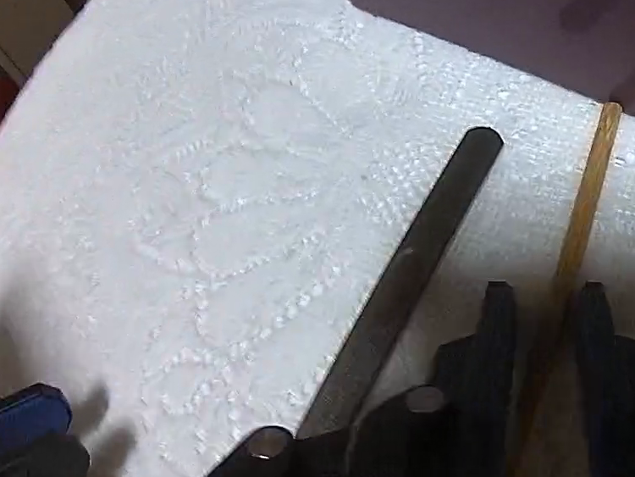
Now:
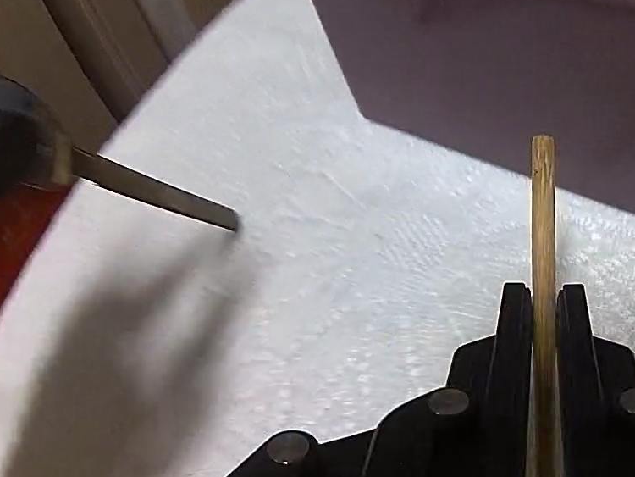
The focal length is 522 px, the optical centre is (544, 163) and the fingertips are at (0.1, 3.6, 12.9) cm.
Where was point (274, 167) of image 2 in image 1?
[230, 75]
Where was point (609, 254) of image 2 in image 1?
out of view
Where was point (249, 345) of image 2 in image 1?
[188, 336]
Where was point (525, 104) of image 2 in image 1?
out of view
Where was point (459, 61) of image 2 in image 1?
out of view
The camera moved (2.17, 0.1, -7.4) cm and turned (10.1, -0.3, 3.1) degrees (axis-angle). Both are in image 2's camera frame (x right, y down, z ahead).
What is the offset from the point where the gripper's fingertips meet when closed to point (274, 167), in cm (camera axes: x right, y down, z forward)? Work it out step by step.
Same point in image 1: (230, 75)
Lens distortion: too large to triangulate
Estimated depth ≈ 25.0 cm
Right of the camera ≈ -14.3 cm
Down from the camera ≈ 0.2 cm
Offset = (right, down, depth) − fingertips = (-14.3, 0.2, 25.0) − (0.1, 3.6, 12.9) = (-14.4, -3.4, 12.1) cm
If I closed now, would that point be between the fingertips? no
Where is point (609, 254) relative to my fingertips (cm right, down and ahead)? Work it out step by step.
Same point in image 1: out of view, so can't triangulate
Estimated depth ≈ 20.5 cm
Right of the camera = (x − centre x) × depth ÷ focal length = (609 − 544) × 20.5 ÷ 522 = 2.6 cm
Down from the camera = (y − centre y) × depth ÷ focal length = (254 − 163) × 20.5 ÷ 522 = 3.6 cm
Offset = (right, down, depth) − fingertips = (2.6, 3.6, 20.5) − (0.1, 3.6, 12.9) = (2.5, 0.0, 7.6) cm
If I closed now, would that point be between the fingertips? no
